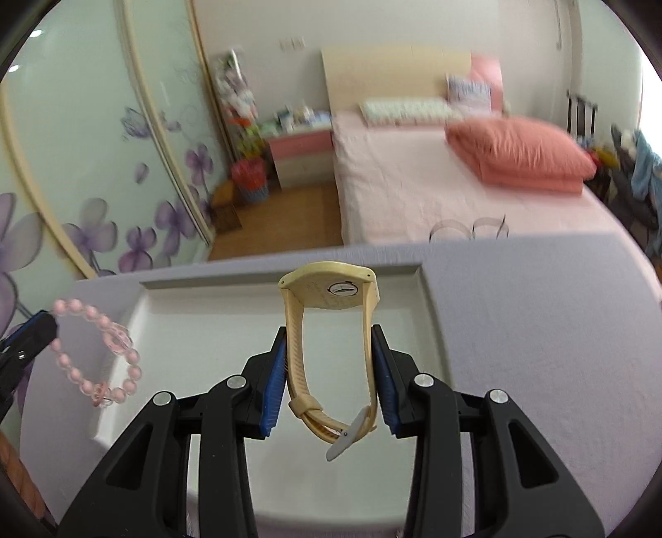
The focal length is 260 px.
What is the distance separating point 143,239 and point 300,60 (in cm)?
162.4

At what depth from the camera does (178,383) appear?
19.8 centimetres

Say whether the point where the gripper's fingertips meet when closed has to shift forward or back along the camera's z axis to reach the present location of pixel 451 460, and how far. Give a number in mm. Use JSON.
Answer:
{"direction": "back", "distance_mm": 88}

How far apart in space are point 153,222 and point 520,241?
1.379 metres

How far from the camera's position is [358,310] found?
232 millimetres

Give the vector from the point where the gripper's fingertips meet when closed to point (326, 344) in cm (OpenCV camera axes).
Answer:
(-0.4, 2.9, 8.4)

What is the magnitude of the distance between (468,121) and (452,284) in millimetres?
1162

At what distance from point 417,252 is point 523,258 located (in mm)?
139

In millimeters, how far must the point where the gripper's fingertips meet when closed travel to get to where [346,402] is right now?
82

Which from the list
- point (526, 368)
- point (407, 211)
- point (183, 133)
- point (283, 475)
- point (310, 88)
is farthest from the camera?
point (310, 88)

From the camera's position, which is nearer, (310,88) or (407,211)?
(407,211)

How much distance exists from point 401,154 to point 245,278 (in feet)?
3.685

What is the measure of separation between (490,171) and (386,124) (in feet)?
2.550

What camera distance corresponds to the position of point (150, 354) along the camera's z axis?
8.74 inches

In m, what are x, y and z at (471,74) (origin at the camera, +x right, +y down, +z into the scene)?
(1.128, -1.550, 1.353)

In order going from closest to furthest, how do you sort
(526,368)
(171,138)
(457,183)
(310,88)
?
1. (526,368)
2. (457,183)
3. (171,138)
4. (310,88)

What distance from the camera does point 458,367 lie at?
0.182m

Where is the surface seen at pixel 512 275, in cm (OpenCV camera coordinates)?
(20.3, 0.7, 23.3)

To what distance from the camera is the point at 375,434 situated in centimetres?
15.6

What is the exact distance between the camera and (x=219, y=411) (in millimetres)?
59

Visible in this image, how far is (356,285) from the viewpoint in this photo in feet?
0.377

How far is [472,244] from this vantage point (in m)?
0.271

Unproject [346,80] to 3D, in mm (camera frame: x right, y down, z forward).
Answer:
(120, -1380, 1498)

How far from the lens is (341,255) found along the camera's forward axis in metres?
0.284

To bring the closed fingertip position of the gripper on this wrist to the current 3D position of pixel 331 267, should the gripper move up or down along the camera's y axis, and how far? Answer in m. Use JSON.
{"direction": "up", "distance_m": 0.037}

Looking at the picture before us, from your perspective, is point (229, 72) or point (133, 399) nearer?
point (133, 399)

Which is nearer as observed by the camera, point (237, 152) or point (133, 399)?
point (133, 399)
